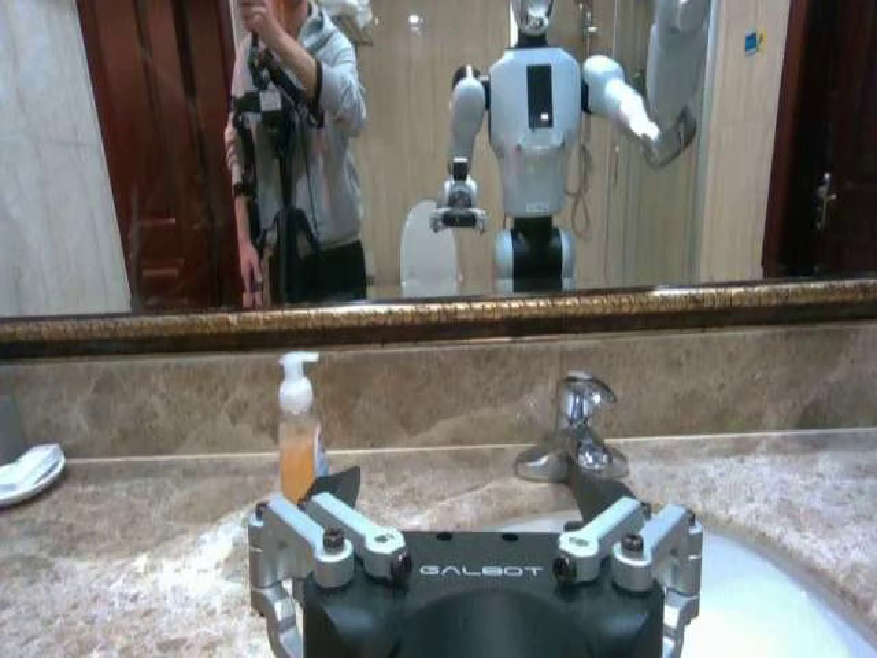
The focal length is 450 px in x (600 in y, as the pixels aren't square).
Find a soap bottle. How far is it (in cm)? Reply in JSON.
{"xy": [299, 432], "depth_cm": 49.1}
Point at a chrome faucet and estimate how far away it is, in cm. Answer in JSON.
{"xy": [573, 446], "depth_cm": 50.3}
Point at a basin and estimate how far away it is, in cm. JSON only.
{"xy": [762, 609], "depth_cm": 36.8}
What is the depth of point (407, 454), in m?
0.592
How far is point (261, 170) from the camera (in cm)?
141.8
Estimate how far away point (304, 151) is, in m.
1.401
